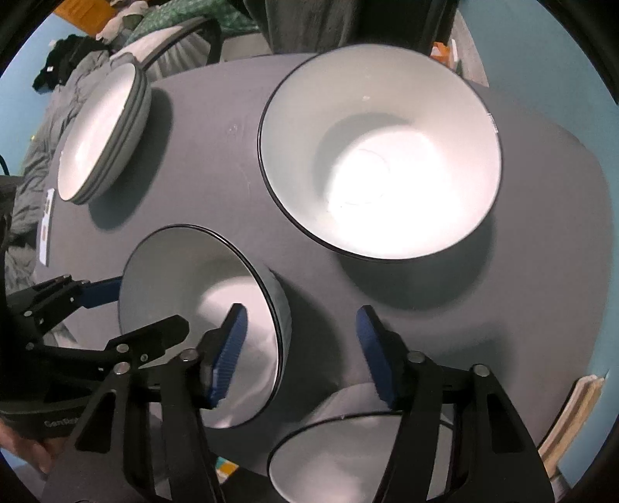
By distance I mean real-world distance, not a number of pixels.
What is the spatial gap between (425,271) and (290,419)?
0.16 metres

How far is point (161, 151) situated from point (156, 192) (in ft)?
0.15

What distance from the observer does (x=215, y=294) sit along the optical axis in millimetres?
161

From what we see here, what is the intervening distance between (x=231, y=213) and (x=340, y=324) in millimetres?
117

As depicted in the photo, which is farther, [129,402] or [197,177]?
[197,177]

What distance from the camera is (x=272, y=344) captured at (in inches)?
6.05

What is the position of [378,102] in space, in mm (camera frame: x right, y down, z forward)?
(46, -91, 118)

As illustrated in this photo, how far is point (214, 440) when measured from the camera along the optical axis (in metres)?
0.19

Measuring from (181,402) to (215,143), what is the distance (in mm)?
197

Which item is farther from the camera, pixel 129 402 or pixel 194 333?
pixel 194 333

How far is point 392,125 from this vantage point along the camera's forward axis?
0.13 m

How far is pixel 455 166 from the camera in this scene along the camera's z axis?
114 mm

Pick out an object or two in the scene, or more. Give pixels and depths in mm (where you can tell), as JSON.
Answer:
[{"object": "small paper card", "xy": [46, 232]}, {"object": "smooth bowl", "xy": [200, 321], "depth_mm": 161}, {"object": "large bowl", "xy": [381, 154], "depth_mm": 133}]

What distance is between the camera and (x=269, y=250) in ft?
0.57

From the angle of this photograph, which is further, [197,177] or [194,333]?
[197,177]

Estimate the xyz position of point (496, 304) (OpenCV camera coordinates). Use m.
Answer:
(0.141, 0.037, 0.129)

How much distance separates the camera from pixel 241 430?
179 millimetres

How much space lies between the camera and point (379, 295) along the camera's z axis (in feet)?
0.50
